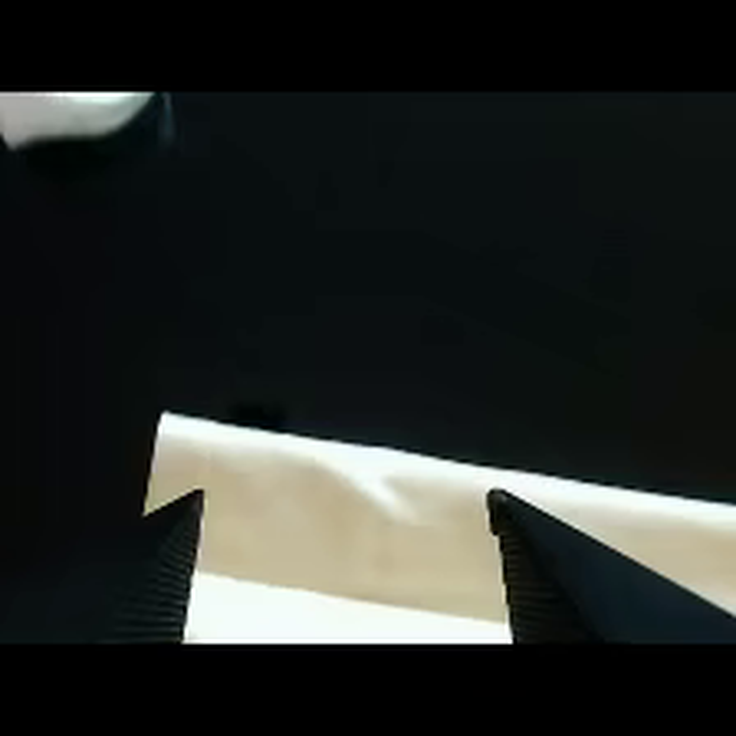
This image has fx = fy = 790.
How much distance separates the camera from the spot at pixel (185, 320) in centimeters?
roughly 30.3 centimeters
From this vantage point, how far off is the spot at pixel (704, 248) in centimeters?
roughly 31.6 centimeters
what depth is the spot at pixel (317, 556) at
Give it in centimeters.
roughly 29.7 centimeters
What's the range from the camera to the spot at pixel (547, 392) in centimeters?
roughly 31.1 centimeters
